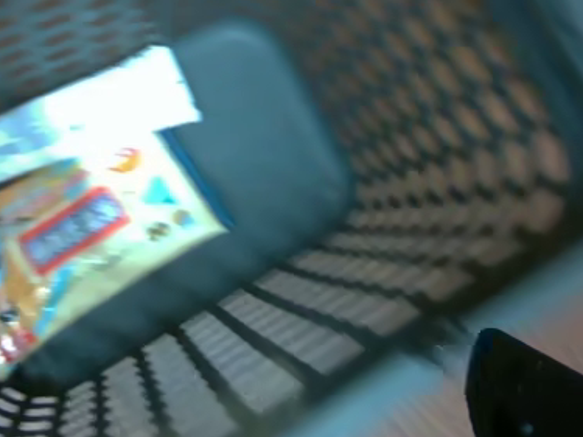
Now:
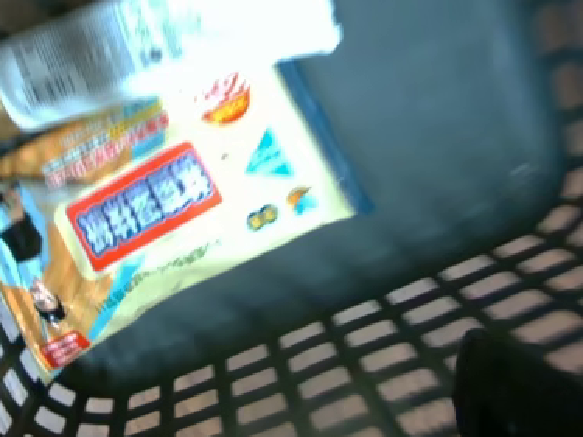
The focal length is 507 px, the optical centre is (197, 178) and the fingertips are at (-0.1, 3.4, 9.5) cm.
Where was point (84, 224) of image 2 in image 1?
[30, 245]
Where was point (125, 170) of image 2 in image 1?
[58, 207]
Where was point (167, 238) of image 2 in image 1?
[92, 250]
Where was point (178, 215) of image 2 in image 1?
[99, 233]
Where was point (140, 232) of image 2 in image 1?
[72, 247]
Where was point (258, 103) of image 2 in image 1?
[147, 158]
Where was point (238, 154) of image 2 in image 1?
[137, 191]
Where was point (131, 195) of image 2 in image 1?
[64, 222]
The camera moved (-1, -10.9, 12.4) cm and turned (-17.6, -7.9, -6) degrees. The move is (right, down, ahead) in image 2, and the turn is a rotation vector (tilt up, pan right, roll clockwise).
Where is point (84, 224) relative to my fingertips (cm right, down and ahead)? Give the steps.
In image 1: (30, 245)
Lens distortion: small
With the camera's turn undone = (30, 245) rotated by (17.6, 7.9, 6) degrees = (106, 74)
Shift in y = 74 − 224 = -150 px
Pixels from centre = 74 − 178 = -104 px
Depth = (focal length × move down − pixels from centre × move ahead) ÷ shift = (507 × (-10.9) − (-104) × 12.4) ÷ (-150) = (-5526.3 − (-1289.6)) ÷ (-150) = -4236.7 ÷ (-150) = 28.2 cm
Right of the camera = (x − centre x) × depth ÷ focal length = (84 − 197) × 28.2 ÷ 507 = -6.3 cm
Down from the camera = (y − centre y) × depth ÷ focal length = (224 − 178) × 28.2 ÷ 507 = 2.6 cm
From the fingertips = (right, down, depth) − fingertips = (-6.3, 2.6, 28.2) − (-0.1, 3.4, 9.5) = (-6.2, -0.8, 18.7) cm
Between the fingers? no
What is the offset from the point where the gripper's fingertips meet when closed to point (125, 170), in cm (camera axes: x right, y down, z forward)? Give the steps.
In image 1: (58, 207)
Lens distortion: small
With the camera's turn undone = (58, 207) rotated by (17.6, 7.9, 6) degrees = (134, 39)
Shift in y = 39 − 170 = -131 px
Pixels from centre = 39 − 178 = -139 px
Depth = (focal length × move down − pixels from centre × move ahead) ÷ shift = (507 × (-10.9) − (-139) × 12.4) ÷ (-131) = (-5526.3 − (-1723.6)) ÷ (-131) = -3802.7 ÷ (-131) = 29.0 cm
Right of the camera = (x − centre x) × depth ÷ focal length = (125 − 197) × 29.0 ÷ 507 = -4.1 cm
Down from the camera = (y − centre y) × depth ÷ focal length = (170 − 178) × 29.0 ÷ 507 = -0.5 cm
From the fingertips = (right, down, depth) − fingertips = (-4.1, -0.5, 29.0) − (-0.1, 3.4, 9.5) = (-4.0, -3.9, 19.5) cm
Between the fingers? no
